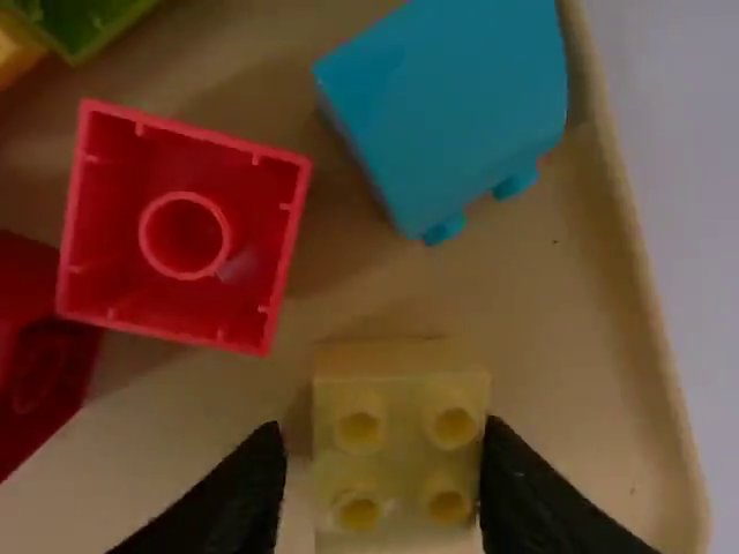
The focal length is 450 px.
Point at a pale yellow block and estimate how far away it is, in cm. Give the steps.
Location: (401, 406)
Opposite edges: (314, 445), (480, 445)
Apparent size = 480 − 314 = 166 px
Actual size ≈ 3.1 cm
Distance from the camera = focal length × actual size / apparent size = 450 × 3.1 / 166 = 8.4 cm
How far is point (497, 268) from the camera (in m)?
0.097
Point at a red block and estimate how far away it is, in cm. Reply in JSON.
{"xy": [183, 212], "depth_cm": 7.4}
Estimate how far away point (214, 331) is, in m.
0.072
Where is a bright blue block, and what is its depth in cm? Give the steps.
Location: (445, 97)
Opposite edges: (360, 161), (561, 37)
Apparent size = √((561 − 360)² + (161 − 37)²) = 236 px
Actual size ≈ 3.3 cm
Distance from the camera = focal length × actual size / apparent size = 450 × 3.3 / 236 = 6.3 cm
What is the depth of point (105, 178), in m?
0.067
